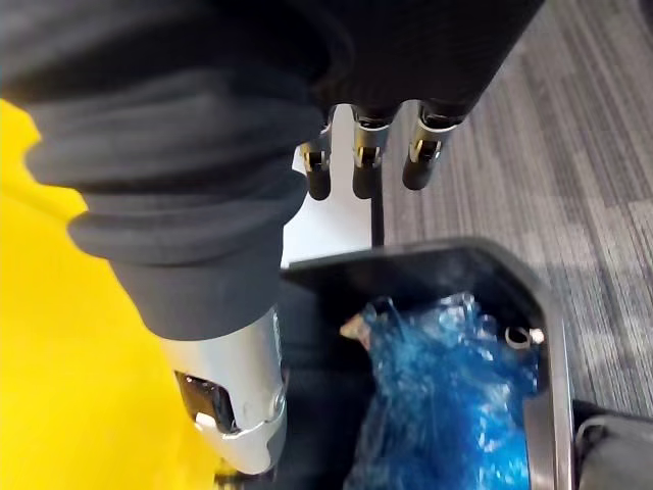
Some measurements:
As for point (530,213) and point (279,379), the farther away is point (530,213).
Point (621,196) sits 49.2 centimeters from the camera.
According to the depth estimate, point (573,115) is 57.4 centimeters from the camera.
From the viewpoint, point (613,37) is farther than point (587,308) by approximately 9.8 centimeters.
